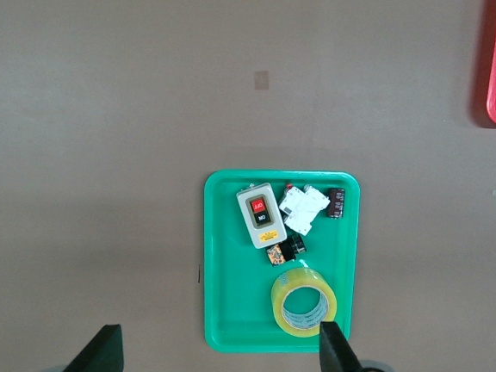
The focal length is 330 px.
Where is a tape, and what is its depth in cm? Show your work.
Pixel: (303, 325)
Opposite edges: (278, 323), (325, 281)
Apparent size = sqrt((325 - 278)^2 + (323 - 281)^2) = 63 px
Actual size: about 10.9 cm
Distance = focal length * actual size / apparent size = 330 * 10.9 / 63 = 57.1 cm
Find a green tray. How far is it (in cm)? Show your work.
Pixel: (239, 275)
Opposite edges: (204, 260), (355, 262)
Apparent size = sqrt((355 - 204)^2 + (262 - 260)^2) = 151 px
Actual size: about 26.5 cm
Distance = focal length * actual size / apparent size = 330 * 26.5 / 151 = 57.9 cm
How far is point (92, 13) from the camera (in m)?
0.53
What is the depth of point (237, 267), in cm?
60.9
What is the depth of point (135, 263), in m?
0.60
